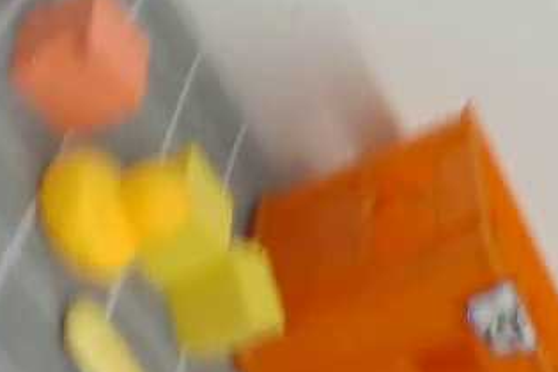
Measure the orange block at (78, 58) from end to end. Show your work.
Actual size ≈ 5.5 cm
Edges: (43, 7), (121, 121)
Size in the image = √((121 - 43)² + (121 - 7)²) = 138 px
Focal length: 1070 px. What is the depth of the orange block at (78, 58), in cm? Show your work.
Depth = focal length × actual size / size in the image = 1070 × 5.5 / 138 = 42.6 cm
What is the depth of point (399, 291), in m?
0.47
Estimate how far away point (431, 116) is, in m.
0.63
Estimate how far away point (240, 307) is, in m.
0.45
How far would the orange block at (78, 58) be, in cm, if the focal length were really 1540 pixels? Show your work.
Depth = focal length × actual size / size in the image = 1540 × 5.5 / 138 = 61.4 cm
